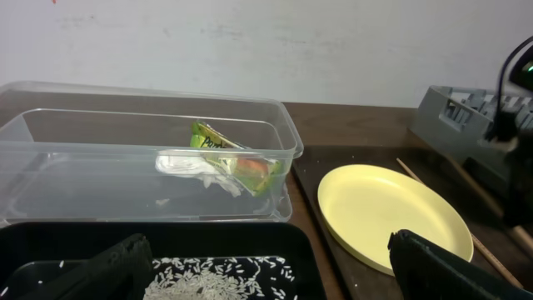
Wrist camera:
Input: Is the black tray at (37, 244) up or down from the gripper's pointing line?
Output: It's down in the gripper's frame.
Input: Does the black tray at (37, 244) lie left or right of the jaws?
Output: Easy: left.
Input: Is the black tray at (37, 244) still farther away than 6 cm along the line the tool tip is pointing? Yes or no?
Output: yes
